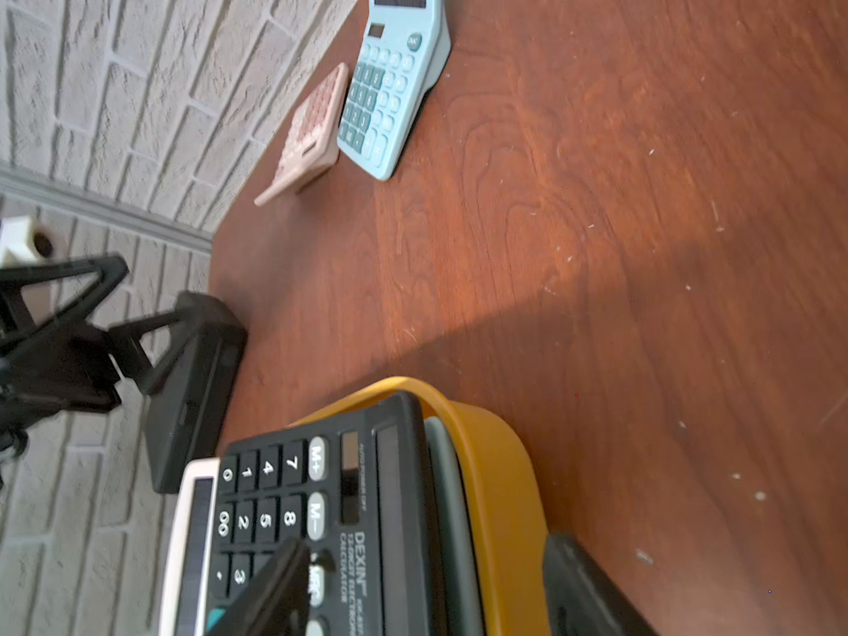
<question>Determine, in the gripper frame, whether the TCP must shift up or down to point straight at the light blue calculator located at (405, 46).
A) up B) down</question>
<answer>A) up</answer>
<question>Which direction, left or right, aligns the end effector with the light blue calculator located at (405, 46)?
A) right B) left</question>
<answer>B) left</answer>
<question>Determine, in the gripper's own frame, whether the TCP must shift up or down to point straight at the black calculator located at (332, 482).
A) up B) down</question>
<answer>B) down</answer>
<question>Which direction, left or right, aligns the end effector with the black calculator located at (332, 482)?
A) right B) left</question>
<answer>B) left</answer>
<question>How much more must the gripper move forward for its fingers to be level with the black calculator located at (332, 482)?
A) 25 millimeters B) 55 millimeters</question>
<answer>B) 55 millimeters</answer>
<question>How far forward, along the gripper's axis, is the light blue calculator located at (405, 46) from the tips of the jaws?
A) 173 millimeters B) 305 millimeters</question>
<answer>B) 305 millimeters</answer>
